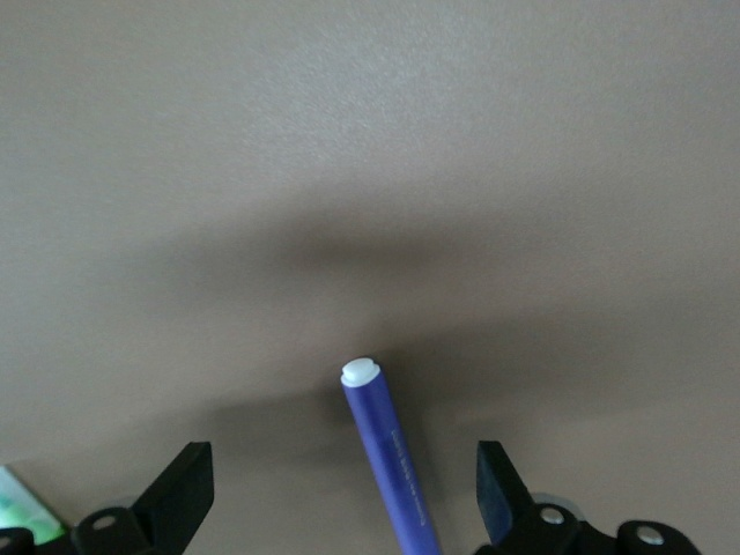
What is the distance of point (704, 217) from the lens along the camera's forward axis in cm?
16.2

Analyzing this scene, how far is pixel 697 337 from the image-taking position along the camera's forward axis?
17.3 cm

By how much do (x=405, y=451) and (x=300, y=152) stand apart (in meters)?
0.119

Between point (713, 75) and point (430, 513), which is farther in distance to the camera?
point (430, 513)

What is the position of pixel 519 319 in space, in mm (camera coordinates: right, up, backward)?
(56, -14, -170)

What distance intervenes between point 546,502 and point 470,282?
10.5 cm

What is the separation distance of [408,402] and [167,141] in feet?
0.431

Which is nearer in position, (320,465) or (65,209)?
(65,209)

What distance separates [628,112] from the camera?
0.153 m

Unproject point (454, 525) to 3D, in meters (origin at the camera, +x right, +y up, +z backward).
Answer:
(0.035, -0.105, -0.192)

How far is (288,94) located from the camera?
15.1 cm

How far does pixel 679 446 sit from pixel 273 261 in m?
0.181

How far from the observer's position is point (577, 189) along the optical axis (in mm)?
159

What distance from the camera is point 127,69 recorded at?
5.85 inches

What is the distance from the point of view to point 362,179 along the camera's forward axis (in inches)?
6.22

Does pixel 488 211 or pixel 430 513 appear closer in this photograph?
pixel 488 211

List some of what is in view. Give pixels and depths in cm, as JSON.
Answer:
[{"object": "purple pen", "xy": [392, 464], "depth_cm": 17.1}]

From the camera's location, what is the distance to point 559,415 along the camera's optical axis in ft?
0.591
